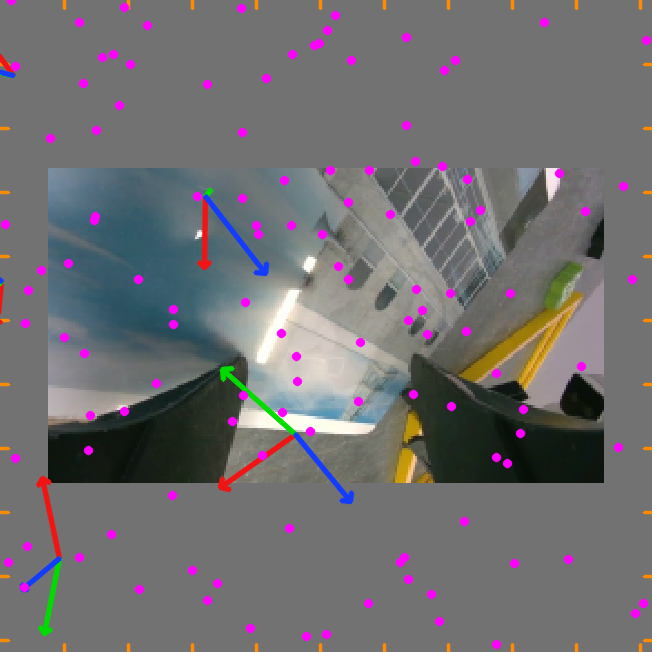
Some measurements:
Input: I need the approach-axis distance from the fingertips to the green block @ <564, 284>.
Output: roughly 22.4 cm
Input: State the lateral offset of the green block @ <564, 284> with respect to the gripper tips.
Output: 34.5 cm right
